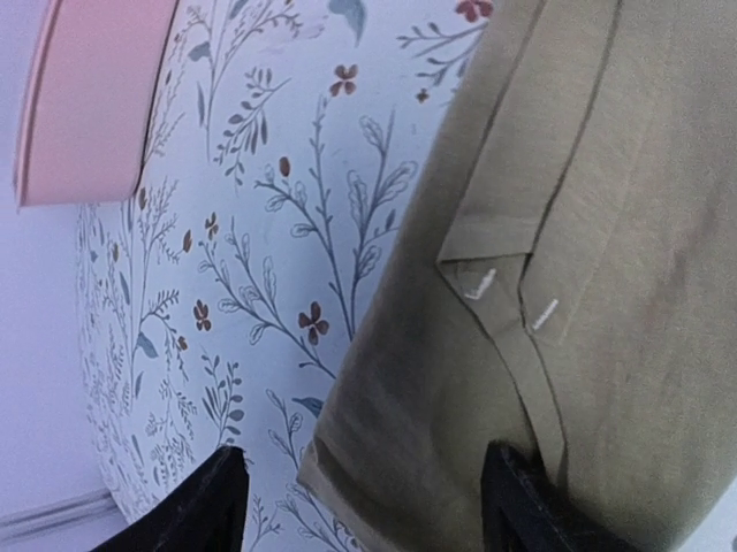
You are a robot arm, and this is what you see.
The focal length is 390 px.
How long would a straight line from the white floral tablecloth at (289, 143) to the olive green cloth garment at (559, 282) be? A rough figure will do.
Roughly 10 centimeters in a straight line.
